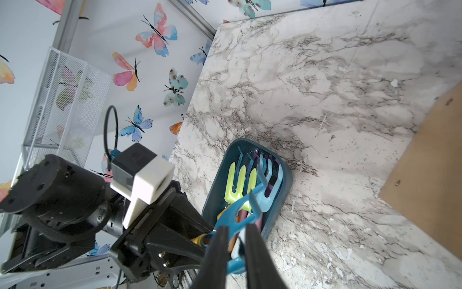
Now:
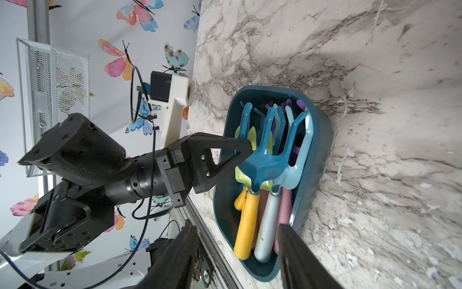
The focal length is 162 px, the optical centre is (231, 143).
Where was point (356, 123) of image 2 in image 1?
[305, 178]
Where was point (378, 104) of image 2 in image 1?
[316, 171]
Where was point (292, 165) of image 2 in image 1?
[267, 196]
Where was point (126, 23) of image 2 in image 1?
[142, 45]
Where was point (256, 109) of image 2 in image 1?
[248, 154]
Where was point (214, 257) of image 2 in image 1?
hidden
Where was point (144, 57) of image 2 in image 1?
[150, 75]
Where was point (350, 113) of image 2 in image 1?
[303, 171]
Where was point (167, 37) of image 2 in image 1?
[173, 63]
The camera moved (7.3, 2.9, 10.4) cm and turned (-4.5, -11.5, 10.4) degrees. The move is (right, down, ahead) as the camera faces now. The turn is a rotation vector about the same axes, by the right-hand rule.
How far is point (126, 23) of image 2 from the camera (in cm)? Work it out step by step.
Match in image 1: (142, 45)
Lens distortion: small, but non-square pixels can throw off triangulation
Estimated depth ≈ 50.9 cm
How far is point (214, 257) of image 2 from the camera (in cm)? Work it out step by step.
Match in image 1: hidden, so can't triangulate
Estimated depth ≈ 44.5 cm
